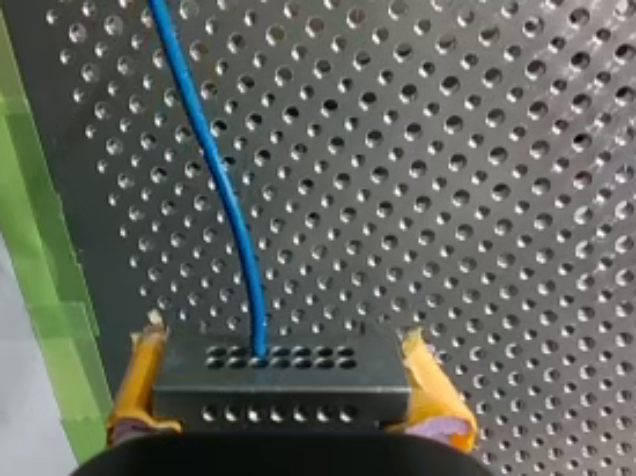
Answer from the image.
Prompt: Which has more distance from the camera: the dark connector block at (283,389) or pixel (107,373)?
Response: Pixel (107,373)

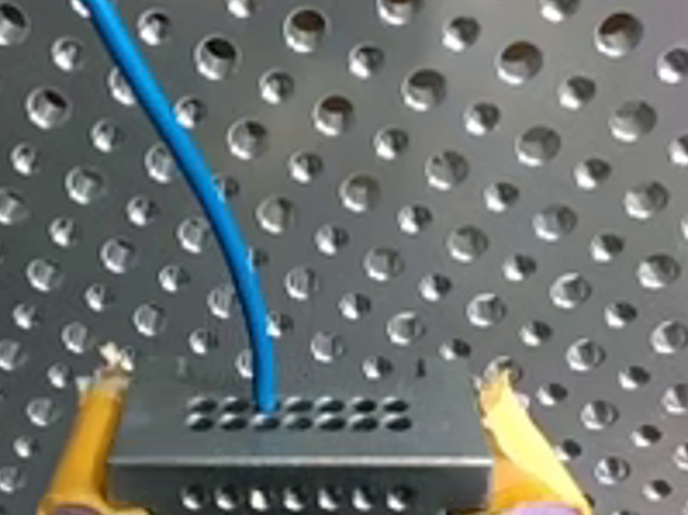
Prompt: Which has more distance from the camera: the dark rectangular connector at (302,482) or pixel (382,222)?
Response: Pixel (382,222)

